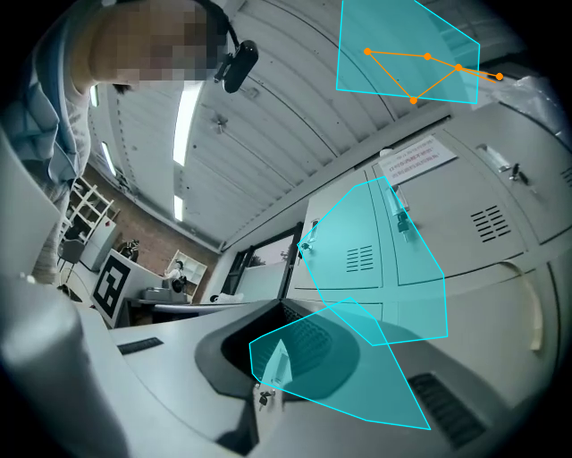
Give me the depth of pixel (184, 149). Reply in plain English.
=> Close to 128 cm.
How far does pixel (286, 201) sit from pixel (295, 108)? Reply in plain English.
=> Roughly 123 cm in a straight line.
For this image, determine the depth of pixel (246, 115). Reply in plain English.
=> Roughly 120 cm.
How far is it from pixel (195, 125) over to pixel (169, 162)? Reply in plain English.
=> roughly 92 cm
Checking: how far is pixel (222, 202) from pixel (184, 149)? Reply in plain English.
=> About 139 cm, straight-line.
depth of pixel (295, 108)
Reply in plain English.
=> About 105 cm from the camera.
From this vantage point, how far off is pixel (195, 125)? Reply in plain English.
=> It's 133 cm away.
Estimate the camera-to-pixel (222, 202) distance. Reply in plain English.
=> Maybe 261 cm.
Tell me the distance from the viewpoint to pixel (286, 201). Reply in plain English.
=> 201 cm.
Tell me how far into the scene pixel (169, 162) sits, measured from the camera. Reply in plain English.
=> It's roughly 177 cm from the lens.
